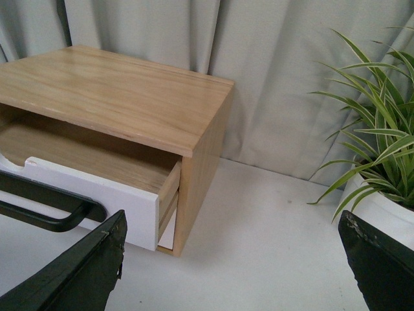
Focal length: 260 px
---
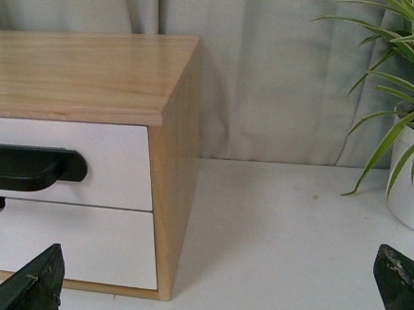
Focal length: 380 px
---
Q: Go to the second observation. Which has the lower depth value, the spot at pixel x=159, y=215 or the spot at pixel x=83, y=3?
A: The spot at pixel x=159, y=215.
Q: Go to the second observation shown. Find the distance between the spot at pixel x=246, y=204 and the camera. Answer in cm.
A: Roughly 53.3cm.
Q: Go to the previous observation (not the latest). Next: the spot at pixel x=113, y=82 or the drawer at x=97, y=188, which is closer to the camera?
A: The drawer at x=97, y=188.
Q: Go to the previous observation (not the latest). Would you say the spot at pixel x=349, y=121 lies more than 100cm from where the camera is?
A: No.
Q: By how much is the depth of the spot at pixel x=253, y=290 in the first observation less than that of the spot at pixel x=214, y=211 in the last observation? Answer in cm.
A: 13.1cm.
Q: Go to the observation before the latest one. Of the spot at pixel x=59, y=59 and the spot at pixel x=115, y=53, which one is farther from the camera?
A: The spot at pixel x=115, y=53.
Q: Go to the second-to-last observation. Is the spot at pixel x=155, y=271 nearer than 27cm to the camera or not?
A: No.
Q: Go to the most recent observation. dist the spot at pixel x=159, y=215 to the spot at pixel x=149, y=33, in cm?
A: Roughly 29.1cm.
